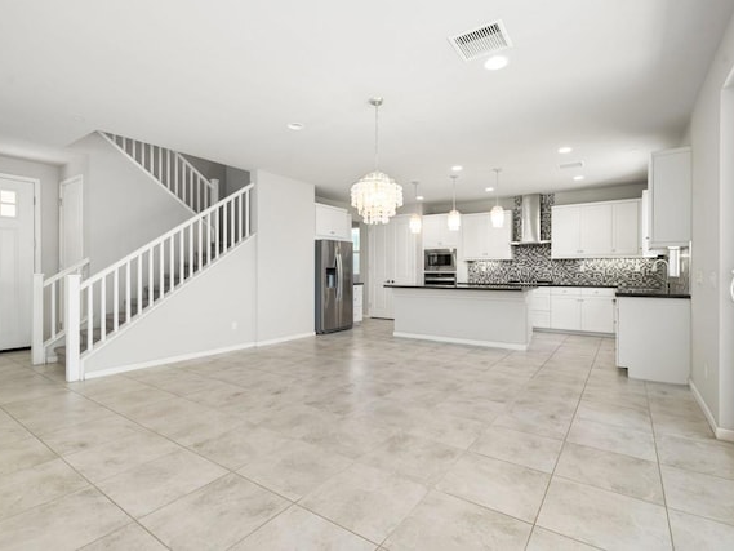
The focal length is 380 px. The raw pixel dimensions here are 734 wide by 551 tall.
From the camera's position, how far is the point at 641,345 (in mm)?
4007

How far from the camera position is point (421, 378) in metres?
4.07

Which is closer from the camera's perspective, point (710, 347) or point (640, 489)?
point (640, 489)

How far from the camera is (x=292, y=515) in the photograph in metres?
1.77

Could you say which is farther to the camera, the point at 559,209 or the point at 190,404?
the point at 559,209

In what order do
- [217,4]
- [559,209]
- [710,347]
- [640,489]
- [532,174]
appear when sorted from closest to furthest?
[640,489]
[217,4]
[710,347]
[532,174]
[559,209]

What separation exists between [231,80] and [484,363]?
4088mm

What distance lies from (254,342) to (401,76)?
4458 millimetres

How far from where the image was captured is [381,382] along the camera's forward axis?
393cm

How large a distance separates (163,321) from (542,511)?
460 centimetres

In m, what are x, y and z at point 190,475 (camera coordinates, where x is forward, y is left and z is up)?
(2.14, 0.98, -1.12)

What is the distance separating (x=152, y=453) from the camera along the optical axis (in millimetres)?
2405

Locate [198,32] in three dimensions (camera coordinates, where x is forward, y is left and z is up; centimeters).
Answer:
(257, 114, 163)

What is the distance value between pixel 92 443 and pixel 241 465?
1.14 m

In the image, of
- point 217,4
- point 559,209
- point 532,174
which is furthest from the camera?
point 559,209

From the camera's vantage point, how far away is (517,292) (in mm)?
5489

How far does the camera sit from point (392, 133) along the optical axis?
14.4ft

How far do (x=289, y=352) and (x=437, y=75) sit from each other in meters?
4.01

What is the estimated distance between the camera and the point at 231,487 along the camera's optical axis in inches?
79.3

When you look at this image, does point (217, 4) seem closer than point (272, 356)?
Yes

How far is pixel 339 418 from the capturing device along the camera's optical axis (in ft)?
9.69

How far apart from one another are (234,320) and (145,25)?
4.00 m

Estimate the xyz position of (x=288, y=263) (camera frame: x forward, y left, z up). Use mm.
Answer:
(6602, 1359, 199)
